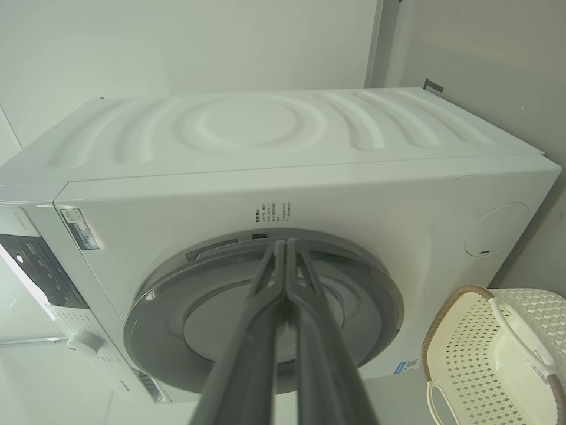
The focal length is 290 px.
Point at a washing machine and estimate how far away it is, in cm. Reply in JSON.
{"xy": [131, 214], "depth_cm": 34.8}
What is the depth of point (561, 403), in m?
0.302
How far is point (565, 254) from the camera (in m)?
0.441
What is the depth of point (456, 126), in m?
0.535
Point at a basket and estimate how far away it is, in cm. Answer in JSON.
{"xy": [490, 373], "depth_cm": 57.5}
